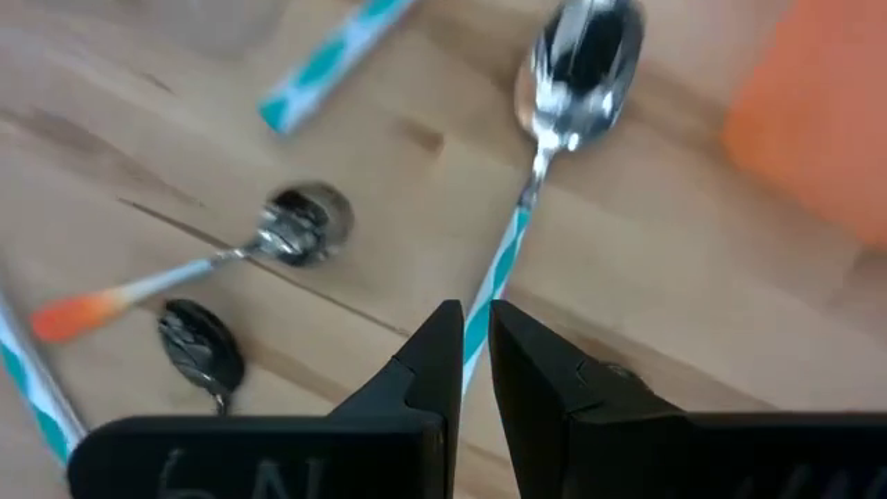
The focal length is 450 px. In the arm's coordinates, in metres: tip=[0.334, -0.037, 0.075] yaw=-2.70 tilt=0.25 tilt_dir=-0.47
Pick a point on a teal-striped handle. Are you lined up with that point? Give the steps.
Teal-striped handle: at (495, 283)
Spot straight below the gripper: (496, 257)
Offset right in the picture ≈ -0.001 m
Offset up in the picture ≈ -0.011 m
Picture right, in the arm's axes = (cos(yaw), sin(yaw)) = (cos(-2.70), sin(-2.70)) = (-0.904, -0.427)
Picture up, in the arm's axes = (-sin(yaw), cos(yaw)) = (0.427, -0.904)
Move = offset right × picture right + offset up × picture up = -0.001 × (-0.904, -0.427) + (-0.011) × (0.427, -0.904) = (-0.004, 0.010) m
Target = tip + move = (0.334, -0.037) + (-0.004, 0.010) = (0.330, -0.027) m
Length of the move = √((-0.004)² + 0.010²) = 0.011 m
Lined up (within 0.02 m)? 0.011 < 0.02, so yes
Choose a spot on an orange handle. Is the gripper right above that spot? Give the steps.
Orange handle: at (208, 264)
Spot straight below the gripper: (496, 257)
Offset right in the picture ≈ -0.129 m
Offset up in the picture ≈ -0.006 m
Picture right, in the arm's axes = (cos(yaw), sin(yaw)) = (cos(-2.70), sin(-2.70)) = (-0.904, -0.427)
Picture up, in the arm's axes = (-sin(yaw), cos(yaw)) = (0.427, -0.904)
Move = offset right × picture right + offset up × picture up = -0.129 × (-0.904, -0.427) + (-0.006) × (0.427, -0.904) = (0.114, 0.061) m
Target = tip + move = (0.334, -0.037) + (0.114, 0.061) = (0.448, 0.024) m
Length of the move = √(0.114² + 0.061²) = 0.129 m
Lined up (within 0.02 m)? 0.129 ≥ 0.02, so no
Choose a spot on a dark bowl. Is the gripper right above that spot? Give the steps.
Dark bowl: at (201, 345)
Spot straight below the gripper: (496, 257)
Offset right in the picture ≈ -0.123 m
Offset up in the picture ≈ -0.038 m
Picture right, in the arm's axes = (cos(yaw), sin(yaw)) = (cos(-2.70), sin(-2.70)) = (-0.904, -0.427)
Picture up, in the arm's axes = (-sin(yaw), cos(yaw)) = (0.427, -0.904)
Move = offset right × picture right + offset up × picture up = -0.123 × (-0.904, -0.427) + (-0.038) × (0.427, -0.904) = (0.095, 0.087) m
Target = tip + move = (0.334, -0.037) + (0.095, 0.087) = (0.429, 0.050) m
Length of the move = √(0.095² + 0.087²) = 0.129 m
Lined up (within 0.02 m)? 0.129 ≥ 0.02, so no
